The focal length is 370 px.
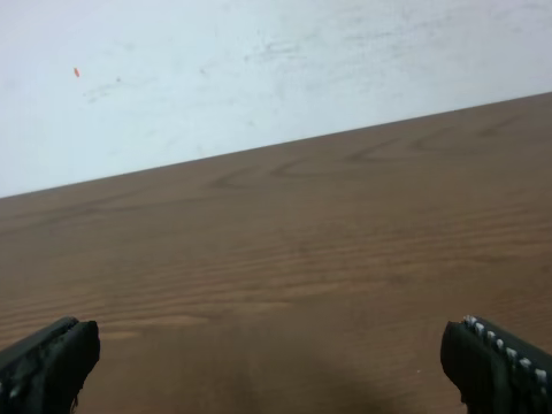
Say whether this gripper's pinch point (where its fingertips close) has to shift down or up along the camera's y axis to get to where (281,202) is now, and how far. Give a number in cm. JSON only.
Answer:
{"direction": "up", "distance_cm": 3.9}

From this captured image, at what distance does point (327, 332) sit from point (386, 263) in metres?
0.10

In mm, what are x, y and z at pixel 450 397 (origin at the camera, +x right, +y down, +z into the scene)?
(111, 122, 238)

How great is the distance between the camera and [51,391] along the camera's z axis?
0.262 feet

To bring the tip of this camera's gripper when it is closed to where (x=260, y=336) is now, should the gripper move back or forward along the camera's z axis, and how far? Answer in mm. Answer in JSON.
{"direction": "forward", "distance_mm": 204}

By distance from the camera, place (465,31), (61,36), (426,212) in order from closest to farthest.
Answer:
(426,212)
(61,36)
(465,31)

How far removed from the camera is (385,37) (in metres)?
0.55

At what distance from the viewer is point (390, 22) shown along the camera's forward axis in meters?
0.55

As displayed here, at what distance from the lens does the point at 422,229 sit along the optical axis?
0.38 meters

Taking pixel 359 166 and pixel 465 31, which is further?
pixel 465 31

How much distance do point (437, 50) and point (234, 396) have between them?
563 mm

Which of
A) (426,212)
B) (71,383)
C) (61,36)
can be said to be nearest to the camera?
(71,383)

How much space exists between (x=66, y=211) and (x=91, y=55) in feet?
0.73

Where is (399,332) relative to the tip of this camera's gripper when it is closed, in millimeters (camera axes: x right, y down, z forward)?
(95, 62, 188)

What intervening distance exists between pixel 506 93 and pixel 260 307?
57.3 centimetres

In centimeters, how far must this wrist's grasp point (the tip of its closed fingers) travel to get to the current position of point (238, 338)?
21.9

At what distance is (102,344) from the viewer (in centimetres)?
31.5

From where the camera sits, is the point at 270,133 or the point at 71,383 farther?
the point at 270,133

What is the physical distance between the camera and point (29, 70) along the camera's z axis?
51.4 centimetres

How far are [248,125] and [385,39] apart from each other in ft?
0.80

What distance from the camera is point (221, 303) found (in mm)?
336

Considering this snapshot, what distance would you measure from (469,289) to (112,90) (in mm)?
520

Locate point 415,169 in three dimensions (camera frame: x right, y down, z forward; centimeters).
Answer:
(18.0, -4.8, 48.3)

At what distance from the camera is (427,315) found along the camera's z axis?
0.959 ft

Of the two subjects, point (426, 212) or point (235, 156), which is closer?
point (426, 212)

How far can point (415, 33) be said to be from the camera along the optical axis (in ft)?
1.83

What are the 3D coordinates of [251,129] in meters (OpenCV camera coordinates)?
(-0.040, -0.124, 0.598)
